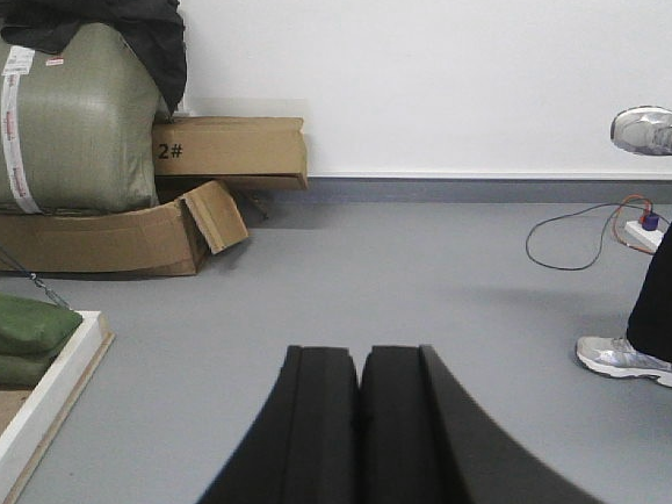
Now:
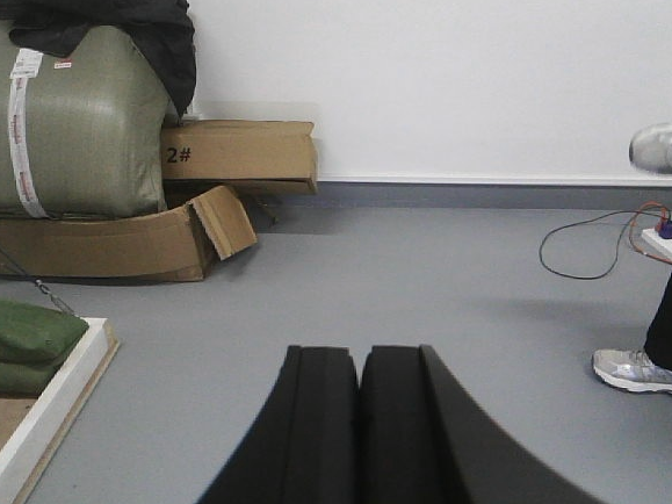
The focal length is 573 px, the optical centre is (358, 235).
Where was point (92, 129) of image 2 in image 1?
[84, 125]
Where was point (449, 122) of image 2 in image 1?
[437, 117]
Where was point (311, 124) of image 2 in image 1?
[301, 120]
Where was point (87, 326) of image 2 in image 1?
[82, 319]
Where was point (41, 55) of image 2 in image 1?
[32, 52]
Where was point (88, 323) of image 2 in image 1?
[83, 316]
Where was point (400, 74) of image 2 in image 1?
[389, 71]
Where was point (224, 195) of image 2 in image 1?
[215, 191]
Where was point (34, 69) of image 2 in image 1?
[26, 66]
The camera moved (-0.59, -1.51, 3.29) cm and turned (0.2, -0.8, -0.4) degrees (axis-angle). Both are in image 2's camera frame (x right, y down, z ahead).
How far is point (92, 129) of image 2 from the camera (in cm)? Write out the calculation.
Match in image 1: (84, 125)
Lens distortion: small
With the camera's turn undone = (84, 125) rotated by (-0.2, 0.8, 0.4) degrees = (95, 126)
Disparity in x = 95 − 92 = 3 px, too small to triangulate
Estimated depth ≈ 160.7 cm
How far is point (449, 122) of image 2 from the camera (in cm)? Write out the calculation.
Match in image 1: (437, 117)
Lens distortion: small
With the camera's turn undone = (437, 117) rotated by (-0.2, 0.8, 0.4) degrees = (446, 119)
Disparity in x = 446 − 449 = -3 px, too small to triangulate
Estimated depth ≈ 209.5 cm
